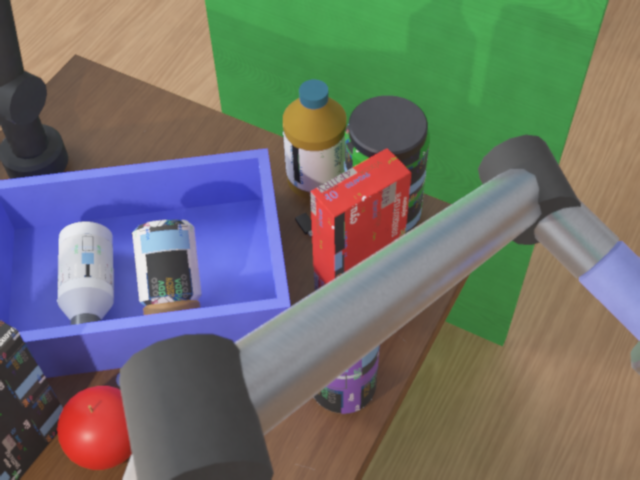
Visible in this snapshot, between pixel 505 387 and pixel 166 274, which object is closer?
pixel 166 274

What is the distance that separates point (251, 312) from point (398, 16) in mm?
581

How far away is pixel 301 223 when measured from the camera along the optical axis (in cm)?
102.0

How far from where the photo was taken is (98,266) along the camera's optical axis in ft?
3.071

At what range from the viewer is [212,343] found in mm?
395

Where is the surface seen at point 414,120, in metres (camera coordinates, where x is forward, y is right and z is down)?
(0.917, 0.094, -0.119)

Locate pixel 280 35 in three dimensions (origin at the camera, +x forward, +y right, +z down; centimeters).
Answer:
(143.2, -6.1, -31.7)

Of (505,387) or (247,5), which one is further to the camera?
(505,387)

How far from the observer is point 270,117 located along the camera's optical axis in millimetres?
1607

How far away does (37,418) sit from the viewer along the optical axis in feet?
2.761

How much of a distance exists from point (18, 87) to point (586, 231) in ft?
1.970

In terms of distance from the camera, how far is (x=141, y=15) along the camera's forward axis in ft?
7.770

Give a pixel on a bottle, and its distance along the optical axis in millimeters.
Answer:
(313, 139), 964 millimeters

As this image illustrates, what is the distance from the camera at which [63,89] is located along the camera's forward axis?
45.39 inches

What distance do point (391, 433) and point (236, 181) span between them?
0.836m

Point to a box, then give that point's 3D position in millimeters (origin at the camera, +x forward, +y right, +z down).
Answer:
[358, 215], at (844, 35, -22)

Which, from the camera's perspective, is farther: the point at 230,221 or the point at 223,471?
the point at 230,221

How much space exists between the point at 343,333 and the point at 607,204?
5.455ft

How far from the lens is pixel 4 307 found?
948mm
